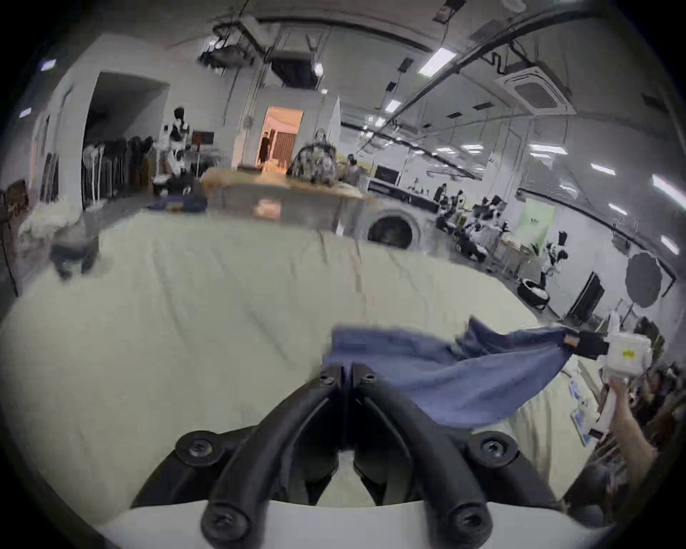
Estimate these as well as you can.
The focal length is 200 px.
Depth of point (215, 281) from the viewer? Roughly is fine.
379 millimetres

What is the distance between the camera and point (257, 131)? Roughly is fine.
4284 millimetres

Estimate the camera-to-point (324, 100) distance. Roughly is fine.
4272 millimetres

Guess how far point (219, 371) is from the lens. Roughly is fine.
236 millimetres

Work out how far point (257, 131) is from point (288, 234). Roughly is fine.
5620 millimetres

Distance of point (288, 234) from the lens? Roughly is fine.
695 millimetres

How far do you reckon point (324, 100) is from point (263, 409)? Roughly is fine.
6497 millimetres

